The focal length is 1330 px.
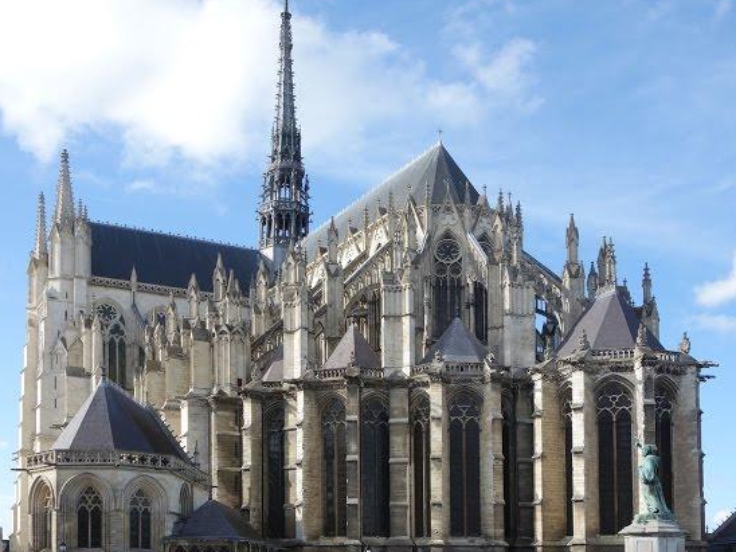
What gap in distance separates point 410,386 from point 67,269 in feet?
87.3

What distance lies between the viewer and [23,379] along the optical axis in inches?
2676

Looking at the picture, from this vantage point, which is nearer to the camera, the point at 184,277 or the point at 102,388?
the point at 102,388

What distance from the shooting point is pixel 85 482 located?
39965 millimetres

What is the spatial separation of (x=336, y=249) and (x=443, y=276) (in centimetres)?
496

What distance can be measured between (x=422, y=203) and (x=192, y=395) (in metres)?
12.7

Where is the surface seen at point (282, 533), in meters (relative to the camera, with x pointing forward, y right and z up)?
(49.50, -3.16, -9.55)

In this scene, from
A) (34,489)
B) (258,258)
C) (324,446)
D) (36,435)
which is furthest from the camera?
(258,258)

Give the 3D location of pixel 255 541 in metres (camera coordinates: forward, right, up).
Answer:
(43.99, -3.69, -8.75)

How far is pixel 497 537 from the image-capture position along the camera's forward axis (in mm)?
45956

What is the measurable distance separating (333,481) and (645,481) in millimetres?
12924

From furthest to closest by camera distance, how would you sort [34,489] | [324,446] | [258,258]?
[258,258] → [324,446] → [34,489]

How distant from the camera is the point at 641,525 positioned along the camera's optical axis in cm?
3918

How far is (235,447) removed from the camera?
51530 millimetres

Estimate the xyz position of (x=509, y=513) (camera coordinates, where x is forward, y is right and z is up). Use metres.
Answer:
(47.98, 5.09, -8.54)

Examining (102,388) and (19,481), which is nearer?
(102,388)

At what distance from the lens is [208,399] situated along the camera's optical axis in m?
51.9

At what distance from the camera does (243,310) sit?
62.5 metres

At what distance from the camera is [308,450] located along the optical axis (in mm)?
47647

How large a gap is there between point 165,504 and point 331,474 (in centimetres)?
822

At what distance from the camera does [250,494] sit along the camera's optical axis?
49235 millimetres

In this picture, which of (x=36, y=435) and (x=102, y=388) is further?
(x=36, y=435)

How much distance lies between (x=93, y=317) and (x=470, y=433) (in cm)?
2515
